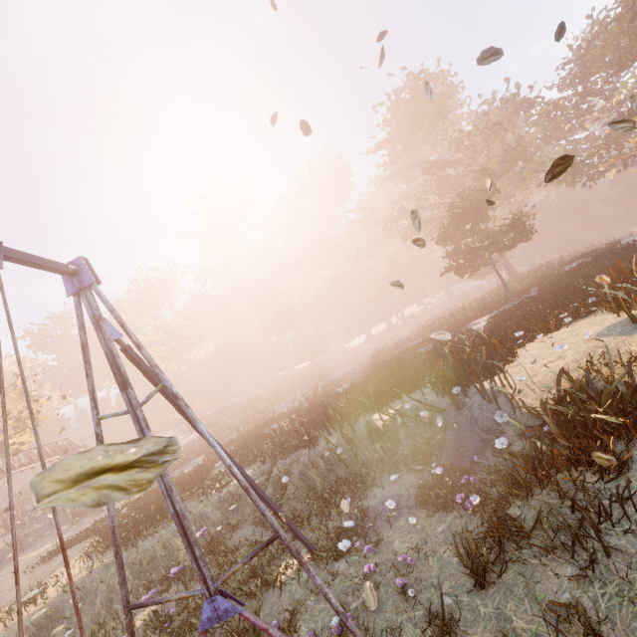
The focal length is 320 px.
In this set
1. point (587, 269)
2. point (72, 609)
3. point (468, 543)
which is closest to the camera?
point (468, 543)

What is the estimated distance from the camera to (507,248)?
73.3ft

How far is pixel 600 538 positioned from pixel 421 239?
6.26m

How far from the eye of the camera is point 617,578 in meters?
3.23

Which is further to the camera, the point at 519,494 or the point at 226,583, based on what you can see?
the point at 226,583

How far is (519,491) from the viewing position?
5133mm

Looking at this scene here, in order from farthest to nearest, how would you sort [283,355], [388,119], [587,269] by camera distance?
[283,355]
[388,119]
[587,269]

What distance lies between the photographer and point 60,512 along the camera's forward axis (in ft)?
97.5

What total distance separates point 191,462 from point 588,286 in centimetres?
3166

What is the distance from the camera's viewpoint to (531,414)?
637cm

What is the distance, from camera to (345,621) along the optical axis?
11.3ft

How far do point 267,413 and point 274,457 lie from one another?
73.7ft

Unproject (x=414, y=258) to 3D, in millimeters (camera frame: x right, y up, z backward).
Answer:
(20242, 12691, -67125)

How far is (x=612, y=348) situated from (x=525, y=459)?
3720mm

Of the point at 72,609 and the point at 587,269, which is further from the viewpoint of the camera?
the point at 587,269

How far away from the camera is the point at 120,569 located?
3768 millimetres

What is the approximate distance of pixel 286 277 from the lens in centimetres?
5500

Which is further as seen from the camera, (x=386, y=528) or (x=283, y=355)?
(x=283, y=355)

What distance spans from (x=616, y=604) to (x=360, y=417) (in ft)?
30.6

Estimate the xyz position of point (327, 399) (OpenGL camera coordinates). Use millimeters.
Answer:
(618, -5305, -20828)

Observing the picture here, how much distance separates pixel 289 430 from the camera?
1602 centimetres

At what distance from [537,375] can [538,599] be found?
4.89 m

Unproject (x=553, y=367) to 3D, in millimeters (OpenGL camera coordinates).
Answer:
(5442, -1139, -7363)
